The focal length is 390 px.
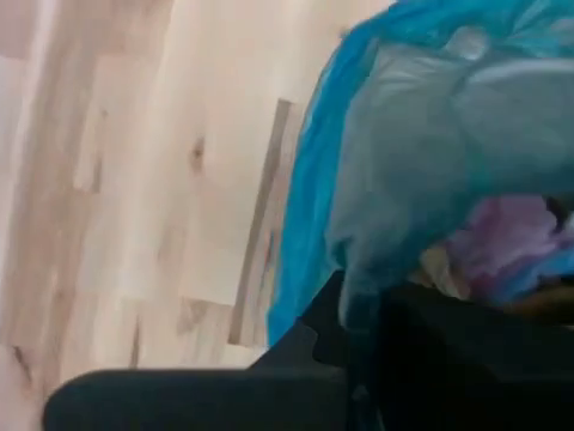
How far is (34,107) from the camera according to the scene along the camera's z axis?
0.970 ft

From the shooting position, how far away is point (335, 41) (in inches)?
11.80

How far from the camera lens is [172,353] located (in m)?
0.313

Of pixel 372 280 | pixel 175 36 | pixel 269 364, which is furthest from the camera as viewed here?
pixel 175 36

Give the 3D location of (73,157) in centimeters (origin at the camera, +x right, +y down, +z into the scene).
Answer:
(-15.8, -4.3, 29.9)

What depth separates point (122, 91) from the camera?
0.976 ft

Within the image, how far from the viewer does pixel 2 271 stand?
0.303 metres

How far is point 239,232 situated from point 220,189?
37 millimetres

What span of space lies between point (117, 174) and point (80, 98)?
2.39 inches

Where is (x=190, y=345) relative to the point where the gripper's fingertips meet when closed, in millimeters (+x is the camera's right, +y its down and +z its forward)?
(-94, 84, 205)

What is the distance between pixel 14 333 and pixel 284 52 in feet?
0.974

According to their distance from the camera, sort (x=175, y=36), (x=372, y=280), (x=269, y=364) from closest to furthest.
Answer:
(x=269, y=364)
(x=372, y=280)
(x=175, y=36)

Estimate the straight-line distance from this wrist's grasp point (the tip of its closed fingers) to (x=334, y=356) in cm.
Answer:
4.7

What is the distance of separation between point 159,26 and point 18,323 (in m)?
0.248

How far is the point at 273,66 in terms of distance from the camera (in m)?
0.300

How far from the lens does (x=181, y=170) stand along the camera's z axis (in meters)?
0.303

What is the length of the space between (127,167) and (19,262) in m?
0.108

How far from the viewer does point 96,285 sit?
0.307m

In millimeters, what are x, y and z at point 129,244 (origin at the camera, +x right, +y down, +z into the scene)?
(-120, 23, 306)

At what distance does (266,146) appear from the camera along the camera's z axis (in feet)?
0.998

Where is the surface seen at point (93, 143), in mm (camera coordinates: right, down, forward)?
(-144, -54, 299)

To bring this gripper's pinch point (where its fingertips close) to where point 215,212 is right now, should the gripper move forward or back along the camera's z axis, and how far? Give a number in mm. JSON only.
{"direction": "forward", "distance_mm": 199}

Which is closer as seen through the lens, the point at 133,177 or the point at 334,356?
the point at 334,356

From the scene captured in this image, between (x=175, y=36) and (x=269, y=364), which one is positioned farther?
(x=175, y=36)

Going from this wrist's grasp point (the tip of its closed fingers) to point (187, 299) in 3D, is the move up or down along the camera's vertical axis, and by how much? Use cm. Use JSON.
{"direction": "down", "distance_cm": 4.7}

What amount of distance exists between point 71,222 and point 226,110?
0.144 meters
